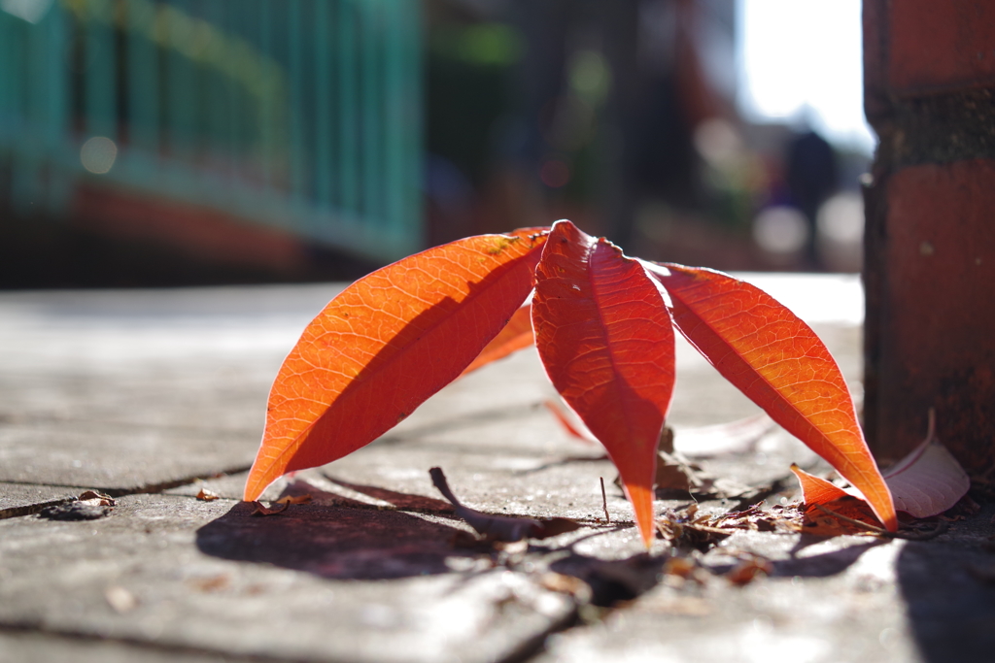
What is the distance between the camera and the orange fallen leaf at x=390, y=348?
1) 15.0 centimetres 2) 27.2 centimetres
2) 27.2 centimetres
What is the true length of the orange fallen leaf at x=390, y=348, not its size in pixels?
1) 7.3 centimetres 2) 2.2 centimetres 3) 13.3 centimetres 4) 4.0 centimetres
1) 7.3 centimetres
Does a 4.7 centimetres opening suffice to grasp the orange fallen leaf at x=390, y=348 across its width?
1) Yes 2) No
1) Yes
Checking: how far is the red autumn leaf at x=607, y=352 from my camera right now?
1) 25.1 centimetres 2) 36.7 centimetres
1) 25.1 centimetres
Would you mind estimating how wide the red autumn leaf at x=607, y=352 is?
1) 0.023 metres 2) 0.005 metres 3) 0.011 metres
1) 0.023 metres
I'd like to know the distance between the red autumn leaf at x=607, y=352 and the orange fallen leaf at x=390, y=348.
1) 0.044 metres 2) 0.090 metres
1) 0.044 metres
